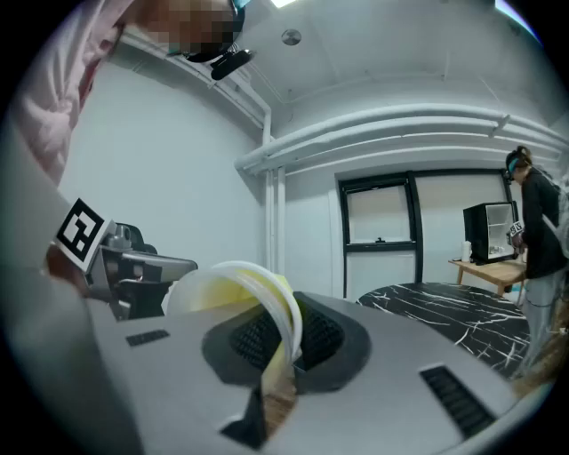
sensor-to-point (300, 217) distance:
5.5 ft
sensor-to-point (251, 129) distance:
6.2 ft
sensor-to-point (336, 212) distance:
4.8 ft
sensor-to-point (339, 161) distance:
4.9 ft
